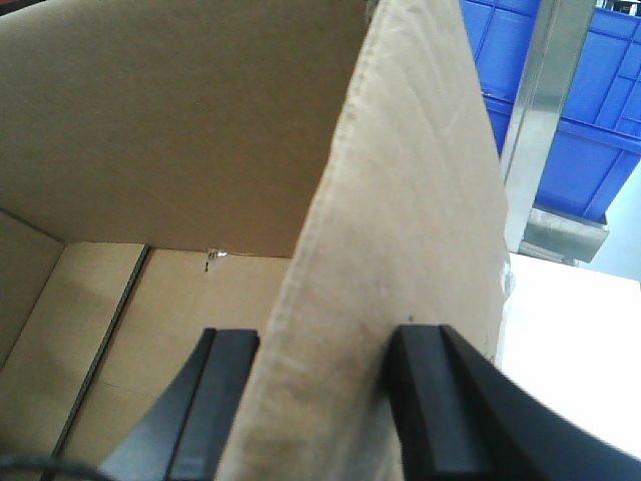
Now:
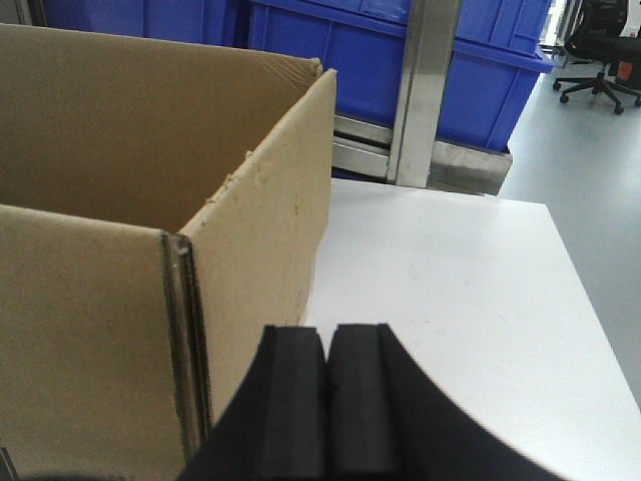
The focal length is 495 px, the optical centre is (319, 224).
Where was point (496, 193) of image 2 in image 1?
[589, 261]
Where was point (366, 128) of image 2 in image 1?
hidden
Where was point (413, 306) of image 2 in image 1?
hidden
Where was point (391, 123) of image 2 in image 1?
hidden
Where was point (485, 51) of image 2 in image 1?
[589, 132]
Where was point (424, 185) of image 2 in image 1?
[516, 248]
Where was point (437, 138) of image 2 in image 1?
[534, 204]
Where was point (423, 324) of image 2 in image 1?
hidden
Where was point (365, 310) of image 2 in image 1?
hidden
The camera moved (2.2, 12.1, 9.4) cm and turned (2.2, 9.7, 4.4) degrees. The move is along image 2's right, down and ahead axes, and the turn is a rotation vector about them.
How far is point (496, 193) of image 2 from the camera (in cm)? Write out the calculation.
In image 1: (589, 261)
Lens distortion: small
Corrected for the turn = (589, 261) rotated by (-2.2, -9.7, -4.4) degrees = (492, 260)
Shift in y = 260 - 193 = 67 px
Pixels from centre = 260 - 224 = 36 px
Depth = (focal length * move down - pixels from centre * move ahead) / shift = (495 * 12.1 - 36 * 9.4) / 67 = (5989.5 - 338.4) / 67 = 5651.1 / 67 = 84.3 cm
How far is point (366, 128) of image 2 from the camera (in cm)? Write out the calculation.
In image 1: hidden, so can't triangulate
Estimated depth ≈ 81.6 cm
